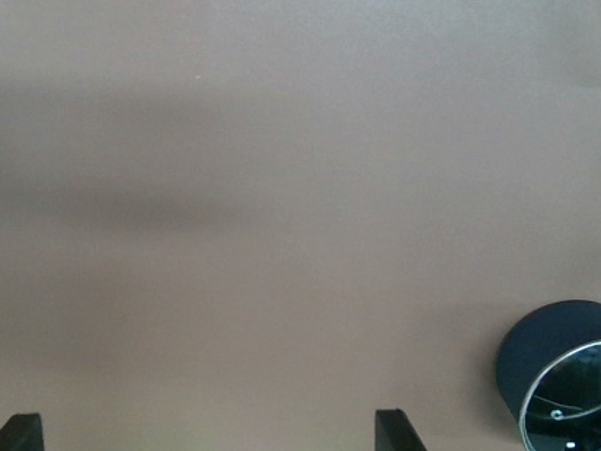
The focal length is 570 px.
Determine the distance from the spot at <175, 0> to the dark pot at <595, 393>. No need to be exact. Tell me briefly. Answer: About 0.60 m apart.
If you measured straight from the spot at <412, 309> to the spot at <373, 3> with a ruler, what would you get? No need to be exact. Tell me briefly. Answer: Close to 0.32 m.
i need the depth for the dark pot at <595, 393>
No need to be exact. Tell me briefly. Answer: Close to 0.64 m.
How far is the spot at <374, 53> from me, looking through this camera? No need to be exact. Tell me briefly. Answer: 0.53 m, roughly.
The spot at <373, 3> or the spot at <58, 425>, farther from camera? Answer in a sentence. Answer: The spot at <58, 425> lies farther out.
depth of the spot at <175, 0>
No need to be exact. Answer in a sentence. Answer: The spot at <175, 0> sits about 0.51 m away.
